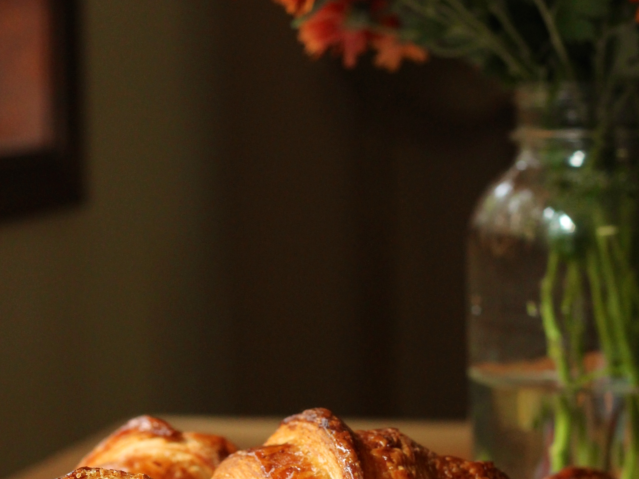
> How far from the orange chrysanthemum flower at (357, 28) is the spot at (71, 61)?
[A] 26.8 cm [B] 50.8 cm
B
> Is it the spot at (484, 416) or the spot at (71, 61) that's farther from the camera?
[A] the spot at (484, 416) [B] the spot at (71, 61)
B
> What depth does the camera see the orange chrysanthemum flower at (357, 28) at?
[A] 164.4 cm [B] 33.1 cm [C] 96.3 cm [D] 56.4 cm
C
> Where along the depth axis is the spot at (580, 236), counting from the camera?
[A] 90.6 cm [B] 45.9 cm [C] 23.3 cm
A
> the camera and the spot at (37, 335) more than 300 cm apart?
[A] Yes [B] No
B
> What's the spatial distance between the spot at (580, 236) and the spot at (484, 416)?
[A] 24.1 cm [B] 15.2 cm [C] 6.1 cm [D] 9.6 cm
D
